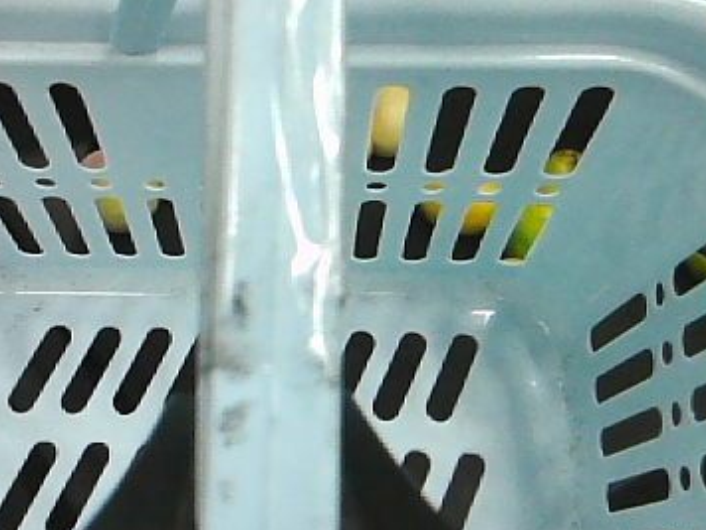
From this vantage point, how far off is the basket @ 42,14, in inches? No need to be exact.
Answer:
9 in, roughly.
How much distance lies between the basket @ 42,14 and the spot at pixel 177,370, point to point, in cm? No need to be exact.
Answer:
About 15 cm apart.
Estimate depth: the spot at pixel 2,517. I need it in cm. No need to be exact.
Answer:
Roughly 32 cm from the viewpoint.
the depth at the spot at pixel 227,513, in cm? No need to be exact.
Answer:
I'd estimate 9 cm.
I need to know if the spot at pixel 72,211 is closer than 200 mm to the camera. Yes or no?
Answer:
No.
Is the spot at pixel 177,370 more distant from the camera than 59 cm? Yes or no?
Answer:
No.
